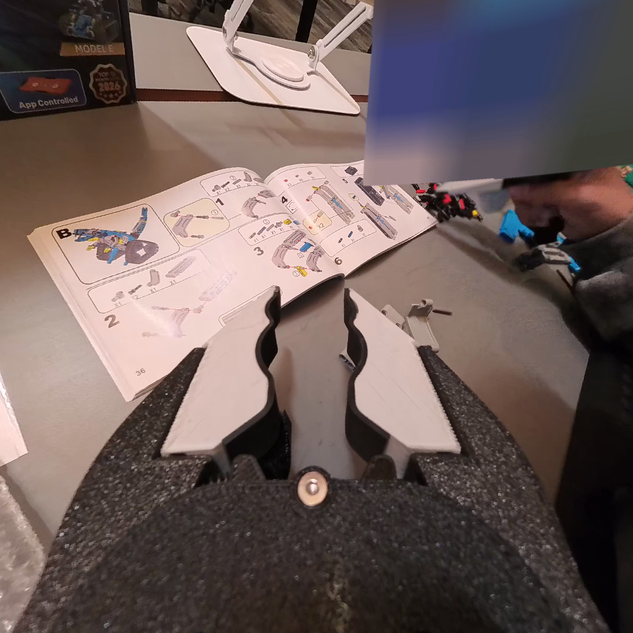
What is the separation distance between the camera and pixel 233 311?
178 mm

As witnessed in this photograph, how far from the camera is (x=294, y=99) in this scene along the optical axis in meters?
0.37

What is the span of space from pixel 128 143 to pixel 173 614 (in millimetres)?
304

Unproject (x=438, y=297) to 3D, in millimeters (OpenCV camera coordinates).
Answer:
(127, -20, 276)

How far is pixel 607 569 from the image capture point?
0.564ft

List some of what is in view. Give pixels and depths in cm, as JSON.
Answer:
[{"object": "dark product box", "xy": [65, 58], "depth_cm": 19.6}, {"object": "open instruction booklet", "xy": [222, 256], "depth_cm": 19.1}, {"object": "plastic bag", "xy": [14, 548], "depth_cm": 9.6}, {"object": "white stand", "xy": [274, 68], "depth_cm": 37.1}, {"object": "grey table", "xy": [504, 369], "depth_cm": 25.8}, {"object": "thin black pin", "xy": [441, 311], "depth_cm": 26.6}]

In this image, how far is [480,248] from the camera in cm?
35.7

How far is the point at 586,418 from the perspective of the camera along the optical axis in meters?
0.25

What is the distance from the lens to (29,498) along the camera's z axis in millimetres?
114

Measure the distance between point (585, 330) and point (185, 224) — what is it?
484mm

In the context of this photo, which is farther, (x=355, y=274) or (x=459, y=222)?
(x=459, y=222)

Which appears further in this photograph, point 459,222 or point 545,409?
point 459,222

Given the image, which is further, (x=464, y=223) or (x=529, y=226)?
(x=464, y=223)

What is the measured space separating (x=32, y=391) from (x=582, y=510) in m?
0.36

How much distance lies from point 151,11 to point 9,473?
6.826 ft

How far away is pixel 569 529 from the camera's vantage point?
18.5 centimetres

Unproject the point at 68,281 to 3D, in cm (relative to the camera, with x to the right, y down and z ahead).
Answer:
(-14.9, -2.1, 15.9)

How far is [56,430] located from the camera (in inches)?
5.01
